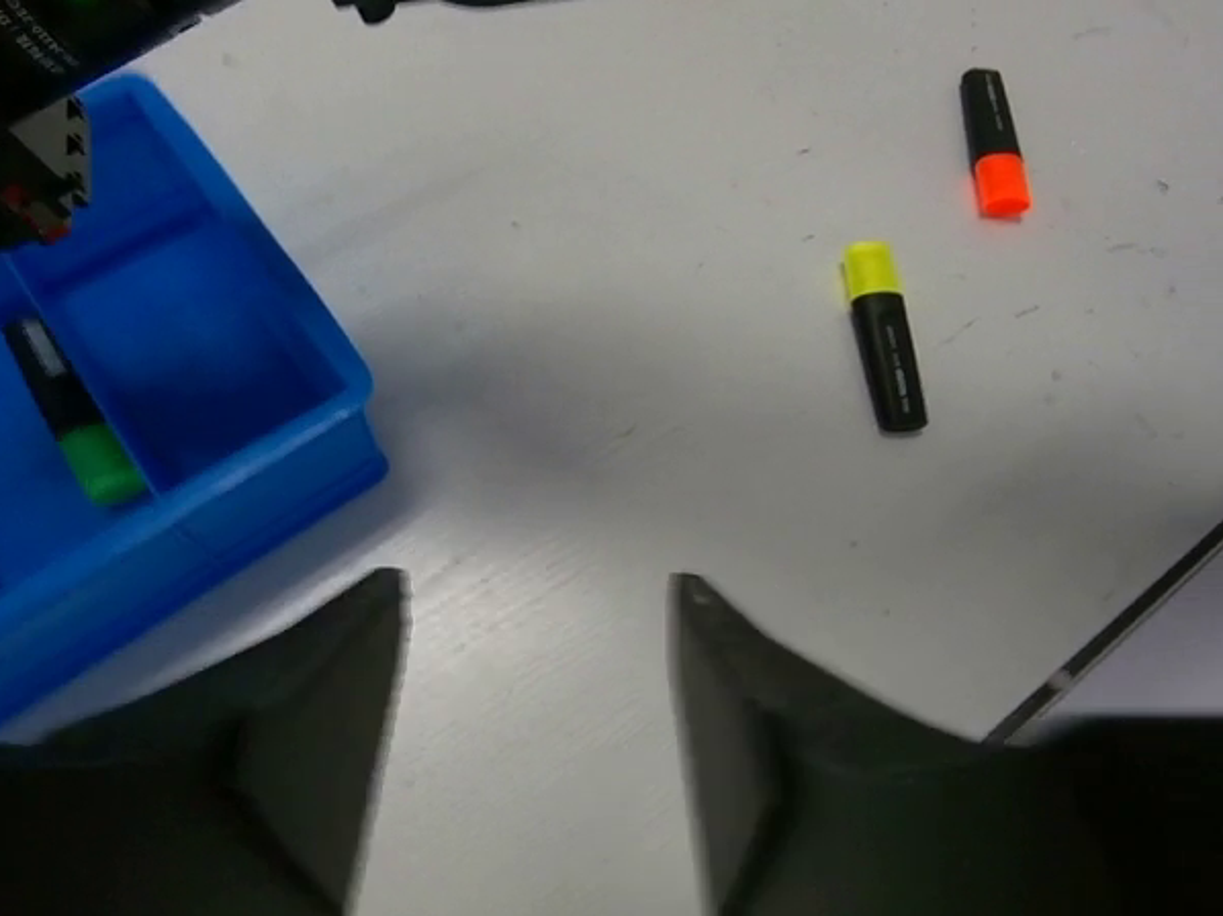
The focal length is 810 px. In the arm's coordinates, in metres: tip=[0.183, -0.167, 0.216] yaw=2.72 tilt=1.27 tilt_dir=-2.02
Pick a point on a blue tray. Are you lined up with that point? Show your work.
Blue tray: at (225, 379)
Going straight down, the gripper lands at: (500, 719)
Offset right in the picture ≈ -0.137 m
Offset up in the picture ≈ 0.154 m
Picture right, in the arm's axes = (cos(yaw), sin(yaw)) = (cos(2.72), sin(2.72)) = (-0.912, 0.409)
Picture up, in the arm's axes = (-sin(yaw), cos(yaw)) = (-0.409, -0.912)
Move = offset right * picture right + offset up * picture up = -0.137 * (-0.912, 0.409) + 0.154 * (-0.409, -0.912) = (0.062, -0.196) m
Goal = tip + move = (0.183, -0.167) + (0.062, -0.196) = (0.245, -0.363) m
Length of the move = sqrt(0.062^2 + (-0.196)^2) = 0.206 m
Lined up (within 0.02 m)? 0.206 >= 0.02, so no
